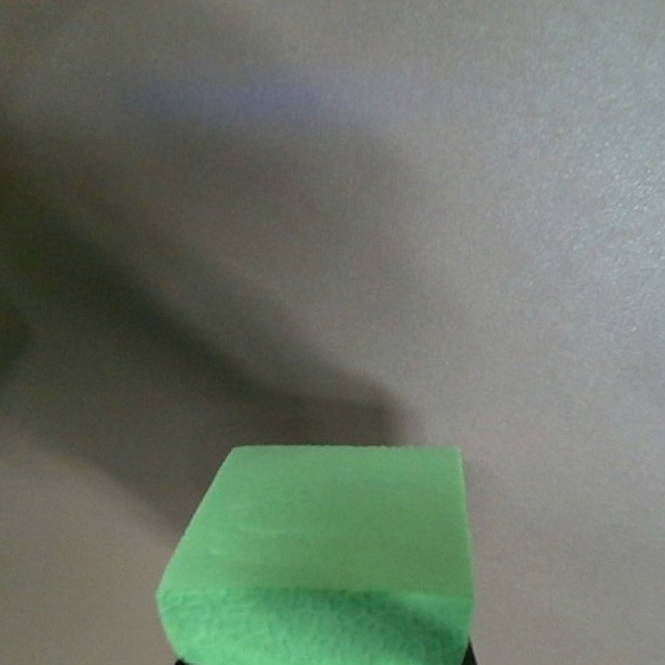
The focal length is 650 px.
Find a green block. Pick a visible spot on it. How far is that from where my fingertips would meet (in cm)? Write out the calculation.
Where the fingertips would meet: at (333, 640), depth ≈ 16.4 cm
Green block: at (317, 582), depth ≈ 12.0 cm
Forward = object depth - fingertip depth = 12.0 - 16.4 = -4.4 cm
Right of the fingertips ≈ 0.0 cm
Down from the fingertips ≈ -2.7 cm
Distance = √(forward² + right² + down²) = √((-4.4)² + 0.0² + (-2.7)²) = 5.2 cm
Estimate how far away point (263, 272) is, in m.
0.190
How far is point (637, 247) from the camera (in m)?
0.180
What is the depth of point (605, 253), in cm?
18.1
